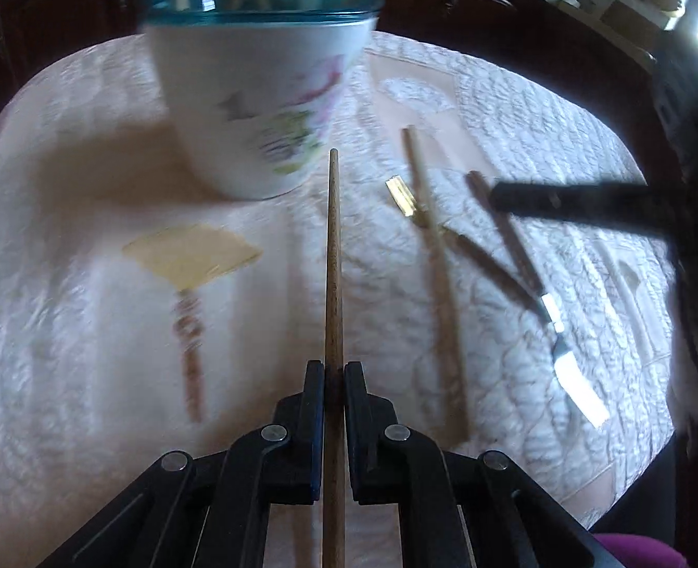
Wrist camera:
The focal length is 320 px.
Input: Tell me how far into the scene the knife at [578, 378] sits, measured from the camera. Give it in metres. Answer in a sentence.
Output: The distance from the camera to the knife at [578, 378] is 0.168 metres.
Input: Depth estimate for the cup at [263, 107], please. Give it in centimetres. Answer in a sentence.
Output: The cup at [263, 107] lies at roughly 11.9 centimetres from the camera.
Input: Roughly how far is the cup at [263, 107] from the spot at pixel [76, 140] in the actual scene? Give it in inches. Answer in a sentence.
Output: The distance from the cup at [263, 107] to the spot at pixel [76, 140] is 6.6 inches.
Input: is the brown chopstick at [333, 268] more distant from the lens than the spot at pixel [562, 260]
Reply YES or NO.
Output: NO.
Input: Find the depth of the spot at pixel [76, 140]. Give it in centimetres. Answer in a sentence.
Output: In camera coordinates, the spot at pixel [76, 140] has a depth of 15.3 centimetres.
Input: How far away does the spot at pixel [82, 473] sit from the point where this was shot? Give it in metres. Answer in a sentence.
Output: The spot at pixel [82, 473] is at a depth of 0.083 metres.
